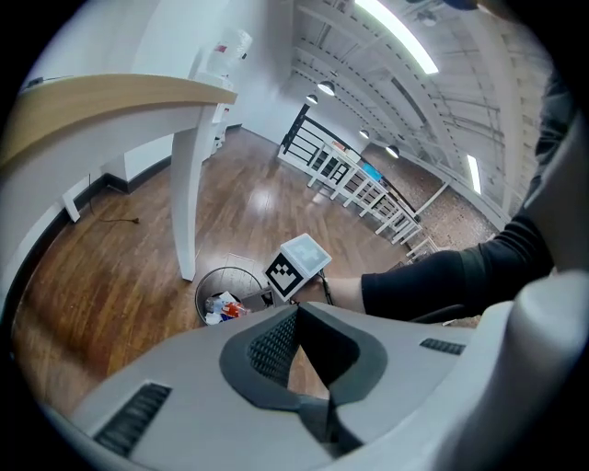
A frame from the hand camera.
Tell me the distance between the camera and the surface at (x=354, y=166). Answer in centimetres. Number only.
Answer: 203
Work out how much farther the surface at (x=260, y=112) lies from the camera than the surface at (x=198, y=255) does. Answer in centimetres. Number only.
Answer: 257
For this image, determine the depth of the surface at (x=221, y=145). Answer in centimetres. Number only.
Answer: 162
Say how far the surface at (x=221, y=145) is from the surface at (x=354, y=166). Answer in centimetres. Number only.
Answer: 204
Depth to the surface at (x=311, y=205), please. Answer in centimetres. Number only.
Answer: 185
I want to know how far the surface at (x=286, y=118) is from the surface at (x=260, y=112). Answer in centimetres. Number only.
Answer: 79
